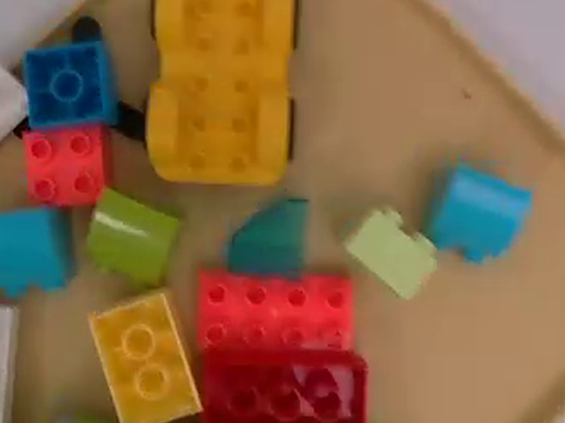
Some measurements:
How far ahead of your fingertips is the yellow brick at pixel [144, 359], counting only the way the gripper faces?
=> about 128 mm
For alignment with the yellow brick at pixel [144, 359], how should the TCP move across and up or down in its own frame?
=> left: 52 mm, down: 120 mm
